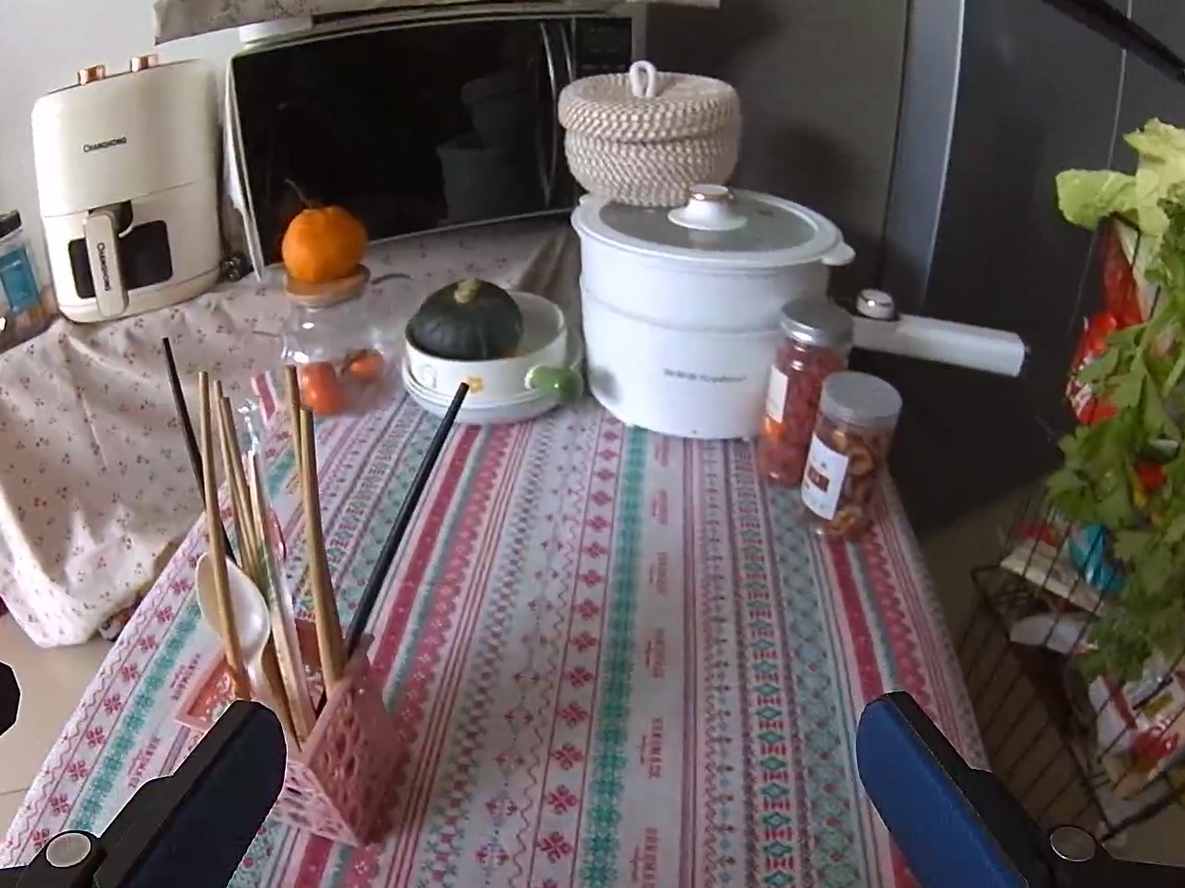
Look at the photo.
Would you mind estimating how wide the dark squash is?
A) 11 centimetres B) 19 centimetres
A) 11 centimetres
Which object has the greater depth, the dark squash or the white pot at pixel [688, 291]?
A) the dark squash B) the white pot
A) the dark squash
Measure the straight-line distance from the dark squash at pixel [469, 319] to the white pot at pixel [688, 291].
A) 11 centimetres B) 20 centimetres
B) 20 centimetres
